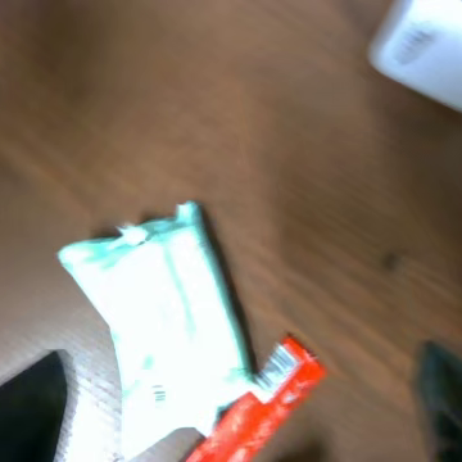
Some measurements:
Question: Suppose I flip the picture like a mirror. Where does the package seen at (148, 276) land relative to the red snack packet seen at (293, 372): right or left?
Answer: right

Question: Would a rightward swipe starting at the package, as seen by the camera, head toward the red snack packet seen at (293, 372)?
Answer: yes

